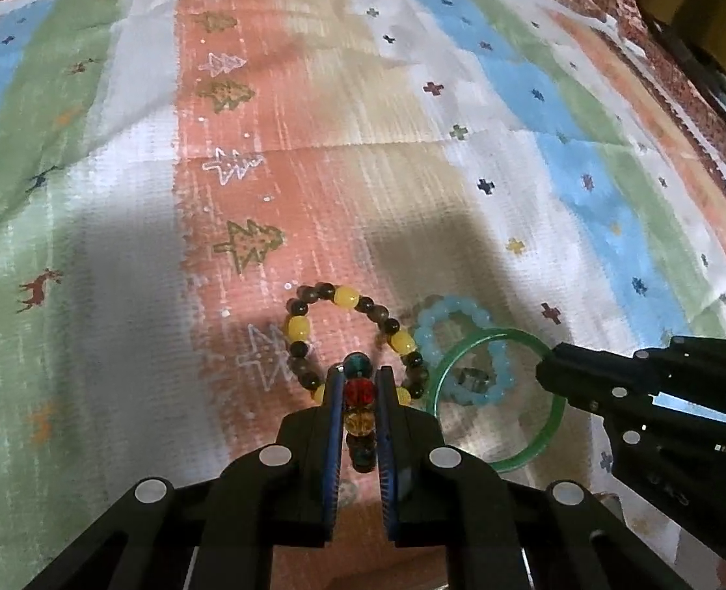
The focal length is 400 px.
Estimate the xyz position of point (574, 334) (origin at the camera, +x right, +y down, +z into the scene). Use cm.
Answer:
(15.6, 2.9, 26.5)

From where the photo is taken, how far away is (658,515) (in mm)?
196

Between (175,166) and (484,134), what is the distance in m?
0.260

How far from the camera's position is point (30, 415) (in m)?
0.157

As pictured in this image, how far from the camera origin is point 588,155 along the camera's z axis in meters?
0.371

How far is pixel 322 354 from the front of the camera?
8.63 inches

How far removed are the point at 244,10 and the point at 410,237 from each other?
0.323 m

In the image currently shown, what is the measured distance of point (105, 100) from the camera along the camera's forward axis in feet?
0.827

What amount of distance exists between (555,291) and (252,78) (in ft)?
0.982

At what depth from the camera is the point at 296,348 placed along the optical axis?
0.217 m

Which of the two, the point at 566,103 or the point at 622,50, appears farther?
the point at 622,50

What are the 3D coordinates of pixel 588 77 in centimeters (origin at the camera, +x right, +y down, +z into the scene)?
(35.6, -33.9, 48.7)

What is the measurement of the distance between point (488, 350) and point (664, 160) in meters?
0.484

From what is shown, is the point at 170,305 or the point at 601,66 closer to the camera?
the point at 170,305

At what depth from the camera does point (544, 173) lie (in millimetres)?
330

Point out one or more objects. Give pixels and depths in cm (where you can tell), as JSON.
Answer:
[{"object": "light blue bead bracelet", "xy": [449, 311]}, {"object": "yellow-and-brown bead bracelet", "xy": [345, 298]}, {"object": "multicoloured bead bracelet", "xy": [360, 393]}, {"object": "bangle", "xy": [499, 466]}, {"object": "striped cloth", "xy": [92, 181], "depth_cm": 21.7}]

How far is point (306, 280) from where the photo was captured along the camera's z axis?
23.6cm

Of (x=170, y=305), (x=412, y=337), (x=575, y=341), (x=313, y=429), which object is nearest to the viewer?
(x=313, y=429)
